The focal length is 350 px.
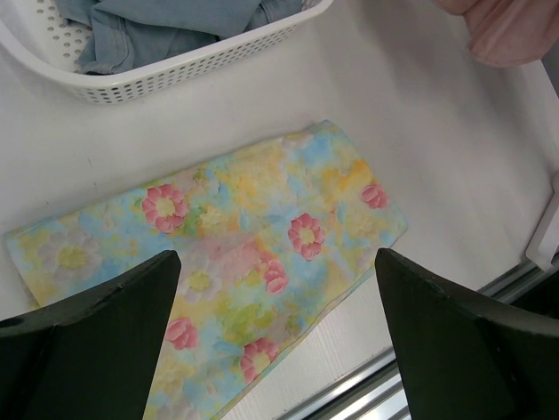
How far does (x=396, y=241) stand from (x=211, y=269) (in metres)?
0.248

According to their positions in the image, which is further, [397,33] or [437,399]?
[397,33]

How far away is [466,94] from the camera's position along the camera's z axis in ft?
1.839

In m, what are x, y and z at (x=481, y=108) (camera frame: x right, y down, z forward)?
(0.329, -0.166, 0.567)

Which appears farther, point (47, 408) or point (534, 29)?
point (534, 29)

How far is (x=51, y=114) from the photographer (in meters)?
0.353

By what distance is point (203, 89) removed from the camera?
413 mm

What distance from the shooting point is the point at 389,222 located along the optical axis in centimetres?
42.0

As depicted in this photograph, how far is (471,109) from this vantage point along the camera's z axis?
557mm

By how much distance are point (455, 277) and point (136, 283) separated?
0.481m

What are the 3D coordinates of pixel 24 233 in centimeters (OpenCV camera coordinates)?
(-22.9, 2.1, 31.1)

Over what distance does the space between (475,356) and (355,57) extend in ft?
1.631

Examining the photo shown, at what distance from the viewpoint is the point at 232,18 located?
0.385 metres

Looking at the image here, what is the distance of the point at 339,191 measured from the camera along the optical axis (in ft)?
1.369

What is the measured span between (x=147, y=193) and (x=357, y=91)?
12.42 inches

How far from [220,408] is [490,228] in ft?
1.476

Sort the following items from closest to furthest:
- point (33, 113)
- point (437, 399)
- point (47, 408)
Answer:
point (47, 408) < point (437, 399) < point (33, 113)

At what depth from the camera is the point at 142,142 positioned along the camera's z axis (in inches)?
14.85

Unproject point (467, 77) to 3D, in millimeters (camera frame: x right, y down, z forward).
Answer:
(307, -216, 569)

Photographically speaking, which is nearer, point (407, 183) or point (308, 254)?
point (308, 254)

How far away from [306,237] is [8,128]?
31.9 centimetres

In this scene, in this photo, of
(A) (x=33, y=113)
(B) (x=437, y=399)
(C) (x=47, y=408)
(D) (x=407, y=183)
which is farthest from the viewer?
(D) (x=407, y=183)

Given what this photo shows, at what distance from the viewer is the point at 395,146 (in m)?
0.490
